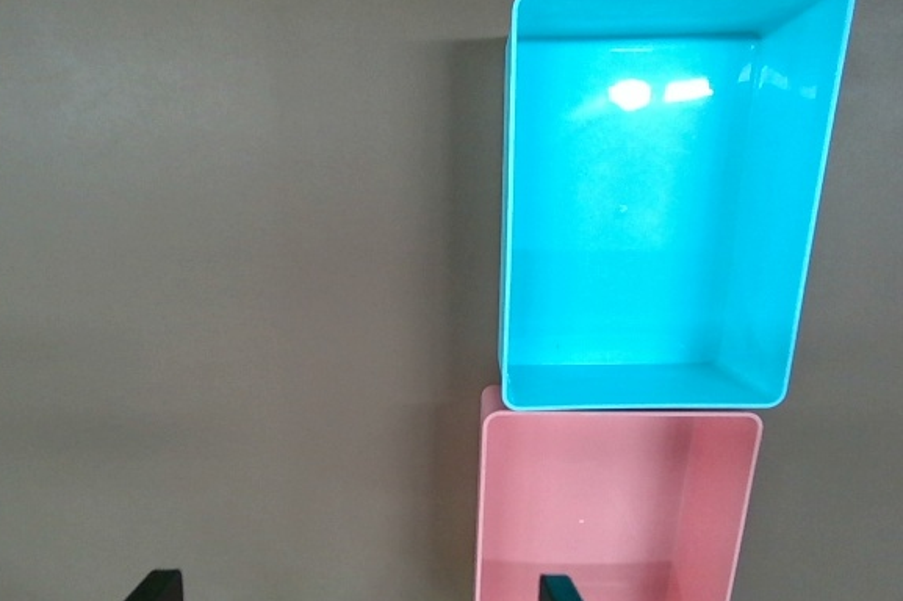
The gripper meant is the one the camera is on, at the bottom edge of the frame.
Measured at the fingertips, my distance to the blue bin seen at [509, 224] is 36.5 cm.
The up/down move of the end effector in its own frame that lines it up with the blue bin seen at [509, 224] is 13.4 cm up.
